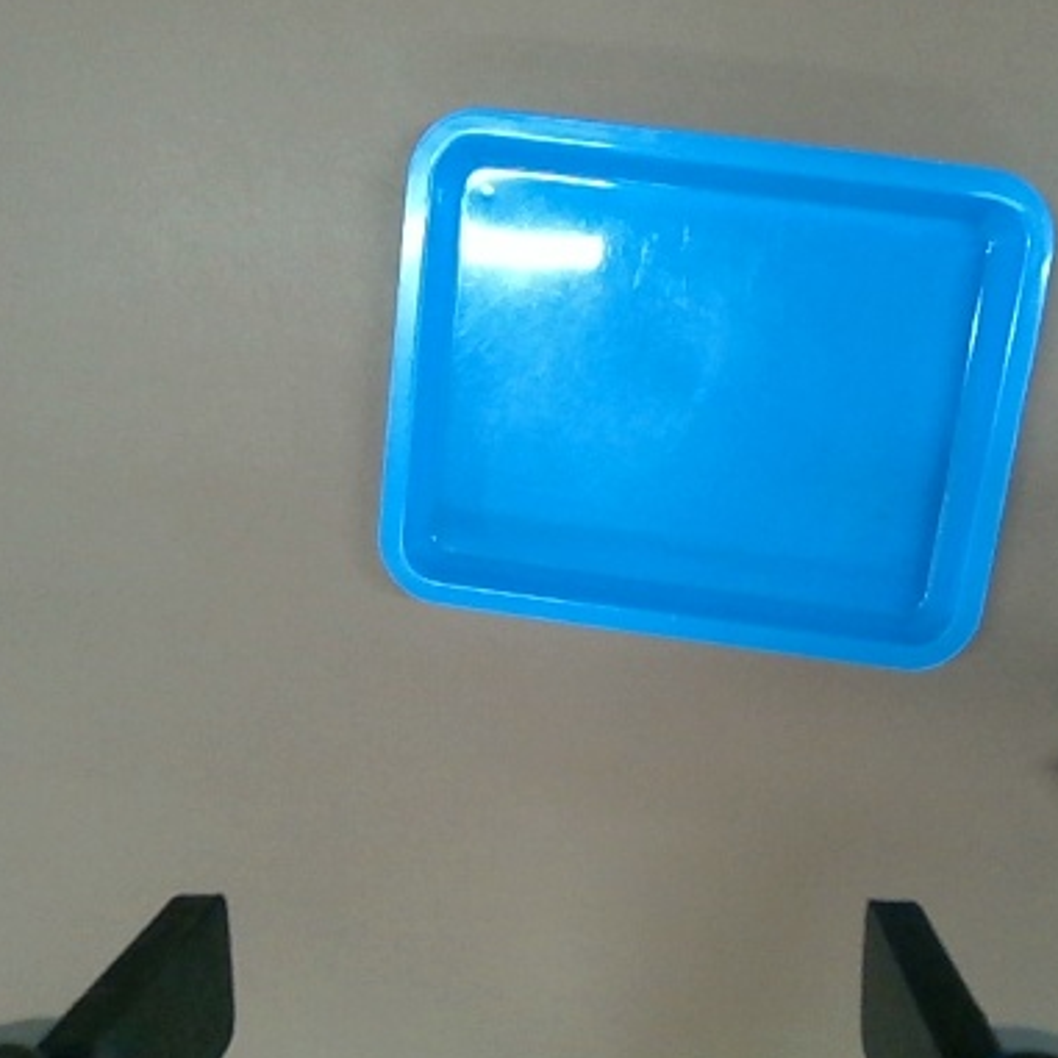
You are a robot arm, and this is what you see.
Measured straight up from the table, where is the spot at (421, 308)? 2.2 cm.
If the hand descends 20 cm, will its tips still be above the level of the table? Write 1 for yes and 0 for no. 1.
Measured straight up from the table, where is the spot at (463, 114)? 2.5 cm.
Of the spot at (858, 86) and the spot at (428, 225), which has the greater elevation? The spot at (428, 225).
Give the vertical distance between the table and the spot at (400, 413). 2.6 cm.
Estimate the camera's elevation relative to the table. 60.6 cm.
